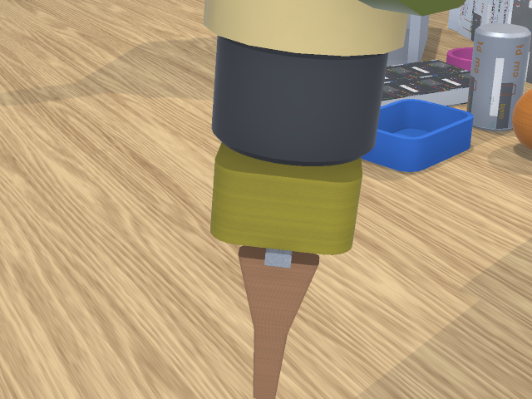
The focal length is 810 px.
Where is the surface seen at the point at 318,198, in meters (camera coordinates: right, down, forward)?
(0.021, 0.000, 0.320)

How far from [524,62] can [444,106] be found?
0.11m

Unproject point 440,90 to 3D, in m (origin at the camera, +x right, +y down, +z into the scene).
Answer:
(0.234, -0.147, 1.092)

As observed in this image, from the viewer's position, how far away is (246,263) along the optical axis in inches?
13.19

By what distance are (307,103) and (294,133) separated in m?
0.01

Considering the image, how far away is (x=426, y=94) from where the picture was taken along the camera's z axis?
42.60 inches

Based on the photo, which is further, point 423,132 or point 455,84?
point 455,84

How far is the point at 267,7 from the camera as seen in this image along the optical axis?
0.30 m

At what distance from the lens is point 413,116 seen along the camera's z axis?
101.0 cm

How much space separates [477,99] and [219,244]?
44.0 cm

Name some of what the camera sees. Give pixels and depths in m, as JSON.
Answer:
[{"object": "can", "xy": [497, 74], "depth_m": 0.979}]

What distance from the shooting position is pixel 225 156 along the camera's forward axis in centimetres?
33.3

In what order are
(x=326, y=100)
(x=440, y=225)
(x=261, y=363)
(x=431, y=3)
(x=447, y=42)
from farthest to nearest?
1. (x=447, y=42)
2. (x=440, y=225)
3. (x=261, y=363)
4. (x=326, y=100)
5. (x=431, y=3)

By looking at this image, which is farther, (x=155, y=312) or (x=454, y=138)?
(x=454, y=138)

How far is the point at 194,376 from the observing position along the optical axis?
552 mm

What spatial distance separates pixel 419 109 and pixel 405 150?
5.55 inches

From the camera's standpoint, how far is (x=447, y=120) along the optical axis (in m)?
0.98

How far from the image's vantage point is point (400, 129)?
1010mm
